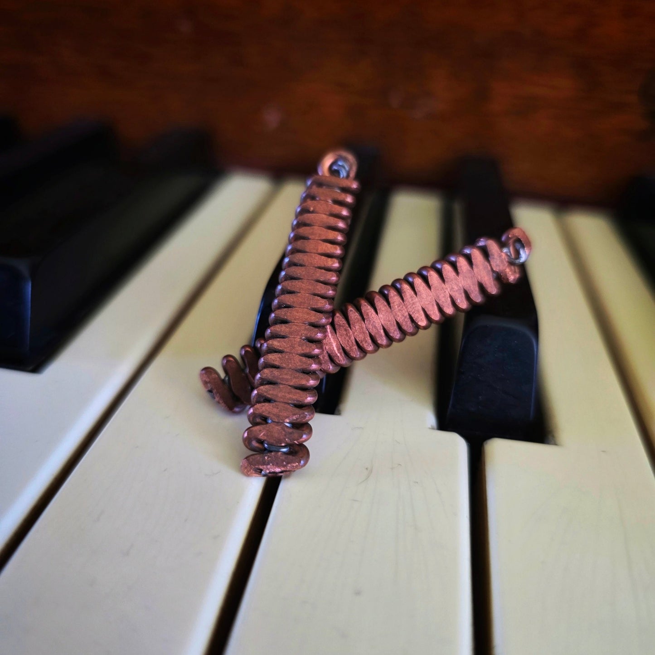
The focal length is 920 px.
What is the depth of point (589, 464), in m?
0.139
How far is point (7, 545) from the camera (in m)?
0.124
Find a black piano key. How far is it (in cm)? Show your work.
Location: (492, 331)
Edge pixels: (487, 160), (497, 435)
Size in pixels = sqrt((497 - 487)**2 + (435 - 160)**2) = 275 px
Physical size ~ 4.3 cm
Depth = focal length * physical size / size in pixels = 920 * 4.3 / 275 = 14.4 cm
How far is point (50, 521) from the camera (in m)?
0.126
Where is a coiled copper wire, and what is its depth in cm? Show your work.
Location: (350, 327)
Edge pixels: (229, 409), (517, 228)
Size in pixels = sqrt((517 - 229)**2 + (409 - 228)**2) = 340 px
Physical size ~ 5.2 cm
Depth = focal length * physical size / size in pixels = 920 * 5.2 / 340 = 14.1 cm
